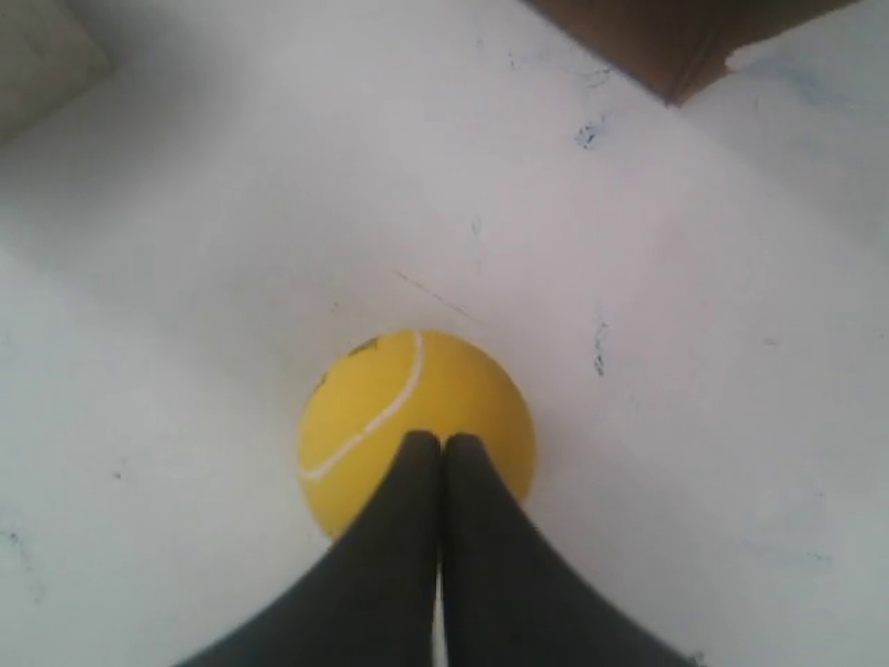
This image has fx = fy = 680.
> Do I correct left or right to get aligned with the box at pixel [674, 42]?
right
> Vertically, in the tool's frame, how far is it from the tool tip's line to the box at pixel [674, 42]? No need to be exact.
up: 73 millimetres
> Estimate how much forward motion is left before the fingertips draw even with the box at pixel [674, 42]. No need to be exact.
approx. 117 millimetres
